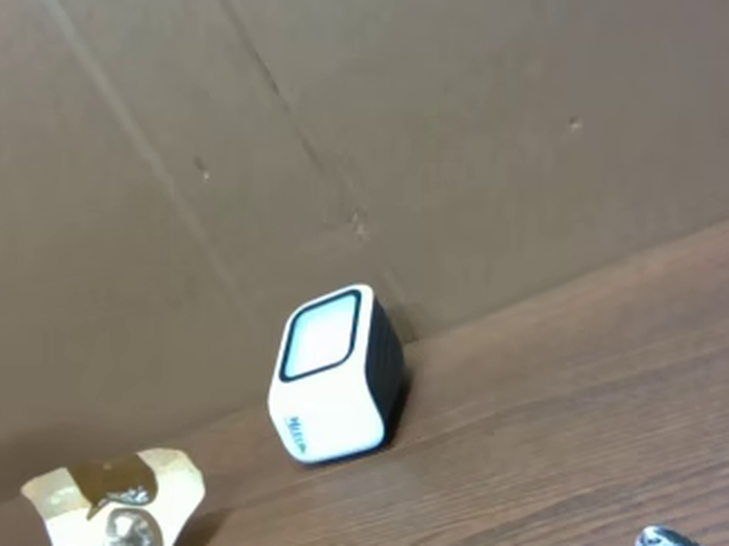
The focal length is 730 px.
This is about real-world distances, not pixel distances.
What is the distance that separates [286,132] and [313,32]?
0.281ft

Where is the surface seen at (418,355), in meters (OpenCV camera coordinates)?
(0.045, 0.073, 0.649)

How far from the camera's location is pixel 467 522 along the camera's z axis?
43.1 centimetres

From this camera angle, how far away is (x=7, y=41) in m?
0.627

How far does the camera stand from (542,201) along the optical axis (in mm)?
614

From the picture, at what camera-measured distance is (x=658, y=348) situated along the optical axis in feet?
1.604

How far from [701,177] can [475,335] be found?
209 mm

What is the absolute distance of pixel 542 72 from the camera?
0.572m

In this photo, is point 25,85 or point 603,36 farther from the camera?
point 25,85

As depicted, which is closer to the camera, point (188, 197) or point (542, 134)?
point (542, 134)

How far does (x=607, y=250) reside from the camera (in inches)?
24.47

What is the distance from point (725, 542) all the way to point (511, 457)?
0.142 m

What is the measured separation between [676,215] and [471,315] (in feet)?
0.596

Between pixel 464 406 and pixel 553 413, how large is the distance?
7.7cm

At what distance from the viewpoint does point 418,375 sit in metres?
0.616

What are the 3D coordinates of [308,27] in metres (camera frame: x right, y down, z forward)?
(-0.046, -0.196, 0.584)

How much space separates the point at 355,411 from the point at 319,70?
0.908 ft

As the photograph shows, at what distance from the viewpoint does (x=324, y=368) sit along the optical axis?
0.549 m

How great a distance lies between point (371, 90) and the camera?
0.598 m

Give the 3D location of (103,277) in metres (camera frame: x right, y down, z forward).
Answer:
(-0.268, 0.004, 0.716)

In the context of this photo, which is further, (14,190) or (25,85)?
(14,190)

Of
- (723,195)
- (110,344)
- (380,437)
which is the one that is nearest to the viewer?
(380,437)

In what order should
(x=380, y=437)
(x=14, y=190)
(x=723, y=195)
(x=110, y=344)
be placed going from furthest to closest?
(x=110, y=344), (x=14, y=190), (x=723, y=195), (x=380, y=437)
